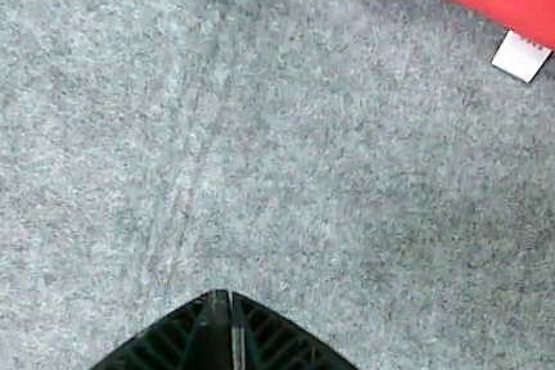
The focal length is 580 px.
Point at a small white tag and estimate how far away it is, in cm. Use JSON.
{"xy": [519, 57], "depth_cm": 19.5}
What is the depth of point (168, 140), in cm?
20.5
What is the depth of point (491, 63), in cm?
19.7
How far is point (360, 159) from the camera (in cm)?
20.1
